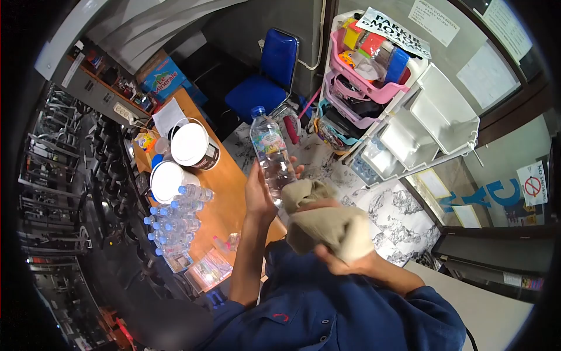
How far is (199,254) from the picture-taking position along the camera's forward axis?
2.663 ft

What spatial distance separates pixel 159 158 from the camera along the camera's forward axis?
805mm

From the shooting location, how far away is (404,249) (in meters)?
1.539

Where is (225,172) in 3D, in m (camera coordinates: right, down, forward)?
(-0.317, -0.021, 0.873)

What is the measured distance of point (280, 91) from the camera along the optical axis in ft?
4.510

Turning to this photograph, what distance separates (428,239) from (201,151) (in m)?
2.342

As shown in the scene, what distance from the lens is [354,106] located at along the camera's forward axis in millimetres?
921

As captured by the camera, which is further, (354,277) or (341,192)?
(341,192)

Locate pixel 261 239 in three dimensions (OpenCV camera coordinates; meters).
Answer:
(-0.062, 0.144, 0.394)

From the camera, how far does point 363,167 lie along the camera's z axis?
145.9cm

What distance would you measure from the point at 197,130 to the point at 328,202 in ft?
2.228

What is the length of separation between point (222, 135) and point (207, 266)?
1.344 metres

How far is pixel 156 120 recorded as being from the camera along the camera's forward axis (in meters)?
1.006

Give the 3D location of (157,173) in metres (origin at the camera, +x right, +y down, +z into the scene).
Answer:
(-0.631, -0.018, 0.704)

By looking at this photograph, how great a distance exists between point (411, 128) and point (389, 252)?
1219mm

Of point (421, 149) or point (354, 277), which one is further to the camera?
point (421, 149)

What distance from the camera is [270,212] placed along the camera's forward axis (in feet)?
1.307

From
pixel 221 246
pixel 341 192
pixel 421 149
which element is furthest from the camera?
pixel 341 192

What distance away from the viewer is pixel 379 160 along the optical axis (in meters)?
1.275

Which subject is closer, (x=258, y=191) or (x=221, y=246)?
(x=258, y=191)

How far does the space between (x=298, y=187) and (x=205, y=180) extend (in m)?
0.755

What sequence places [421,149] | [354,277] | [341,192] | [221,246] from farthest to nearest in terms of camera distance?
[341,192]
[421,149]
[221,246]
[354,277]

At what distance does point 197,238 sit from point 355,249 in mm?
886
